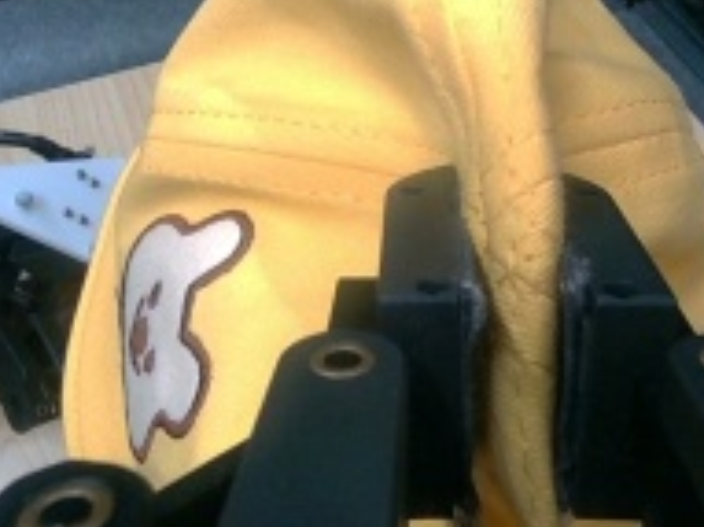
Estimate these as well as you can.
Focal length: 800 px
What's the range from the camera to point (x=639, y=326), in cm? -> 7.6
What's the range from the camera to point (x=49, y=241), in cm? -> 34.1
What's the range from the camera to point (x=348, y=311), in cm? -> 8.6
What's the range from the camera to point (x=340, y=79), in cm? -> 13.4
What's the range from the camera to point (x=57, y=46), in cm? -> 148.8
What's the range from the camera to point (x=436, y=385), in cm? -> 8.1
